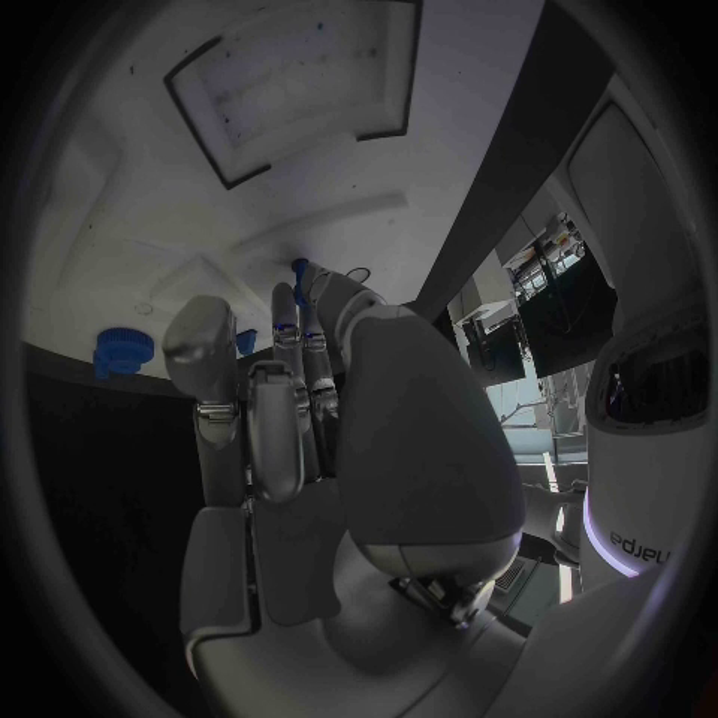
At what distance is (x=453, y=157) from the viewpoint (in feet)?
0.27

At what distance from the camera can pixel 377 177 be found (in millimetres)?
88

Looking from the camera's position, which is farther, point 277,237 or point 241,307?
point 241,307

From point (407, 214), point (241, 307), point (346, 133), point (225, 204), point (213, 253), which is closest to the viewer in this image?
point (346, 133)

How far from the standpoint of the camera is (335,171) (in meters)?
0.08

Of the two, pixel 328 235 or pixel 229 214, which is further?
pixel 328 235

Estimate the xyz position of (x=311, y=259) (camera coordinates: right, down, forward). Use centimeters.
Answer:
(-2.8, -5.3, 12.5)

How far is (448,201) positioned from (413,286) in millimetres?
113

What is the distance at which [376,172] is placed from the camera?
8.5 cm

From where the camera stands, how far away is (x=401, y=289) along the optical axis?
8.77 inches

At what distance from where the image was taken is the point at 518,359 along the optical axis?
1.20m

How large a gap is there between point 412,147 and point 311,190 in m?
0.05

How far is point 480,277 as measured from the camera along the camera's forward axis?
50.92 inches

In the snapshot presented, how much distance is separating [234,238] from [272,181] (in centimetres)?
3.6

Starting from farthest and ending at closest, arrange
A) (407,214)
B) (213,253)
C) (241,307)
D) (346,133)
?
(241,307)
(407,214)
(213,253)
(346,133)

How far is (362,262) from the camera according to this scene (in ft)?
0.48

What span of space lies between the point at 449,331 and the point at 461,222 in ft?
4.58

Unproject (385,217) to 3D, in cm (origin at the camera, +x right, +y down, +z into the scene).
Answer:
(1.9, -7.0, 11.1)

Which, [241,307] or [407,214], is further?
[241,307]

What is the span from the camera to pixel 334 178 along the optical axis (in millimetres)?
83

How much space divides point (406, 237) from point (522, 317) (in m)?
1.17

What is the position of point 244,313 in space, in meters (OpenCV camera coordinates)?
(-0.093, -0.031, 0.154)

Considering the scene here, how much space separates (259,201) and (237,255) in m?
0.03
